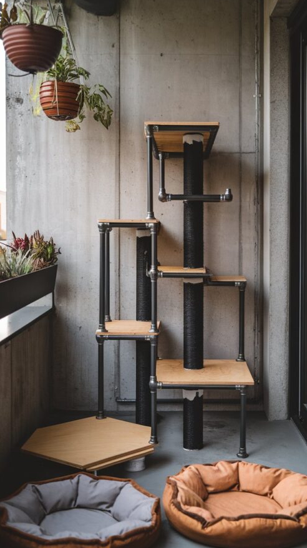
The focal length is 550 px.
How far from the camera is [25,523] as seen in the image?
2396 millimetres

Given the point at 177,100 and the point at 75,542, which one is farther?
the point at 177,100

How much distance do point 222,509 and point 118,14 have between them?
3.35m

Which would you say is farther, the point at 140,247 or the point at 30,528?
the point at 140,247

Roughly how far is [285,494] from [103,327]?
1469mm

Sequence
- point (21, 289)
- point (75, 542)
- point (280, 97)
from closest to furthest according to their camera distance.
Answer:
1. point (75, 542)
2. point (21, 289)
3. point (280, 97)

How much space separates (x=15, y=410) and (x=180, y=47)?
9.01ft

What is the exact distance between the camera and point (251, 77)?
13.0 ft

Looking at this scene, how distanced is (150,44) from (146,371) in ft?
7.71

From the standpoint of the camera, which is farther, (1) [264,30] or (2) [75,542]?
(1) [264,30]

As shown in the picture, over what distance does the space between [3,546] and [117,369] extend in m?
1.82

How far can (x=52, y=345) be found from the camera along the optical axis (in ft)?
13.5

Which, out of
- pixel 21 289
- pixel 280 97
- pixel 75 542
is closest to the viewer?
pixel 75 542

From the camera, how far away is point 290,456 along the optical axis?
329 centimetres

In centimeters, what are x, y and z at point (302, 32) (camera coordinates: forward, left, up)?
(357, -98, 159)

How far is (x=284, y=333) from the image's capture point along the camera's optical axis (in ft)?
12.6

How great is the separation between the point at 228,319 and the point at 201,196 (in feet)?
3.63

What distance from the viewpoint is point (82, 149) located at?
4.03 metres

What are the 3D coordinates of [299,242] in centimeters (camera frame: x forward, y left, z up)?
(379, -101, 22)

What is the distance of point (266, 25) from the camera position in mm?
3819

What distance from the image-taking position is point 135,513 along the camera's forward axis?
2.52 m

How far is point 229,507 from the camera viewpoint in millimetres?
2686

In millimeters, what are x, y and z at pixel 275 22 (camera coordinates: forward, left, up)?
(3722, -837, 1724)
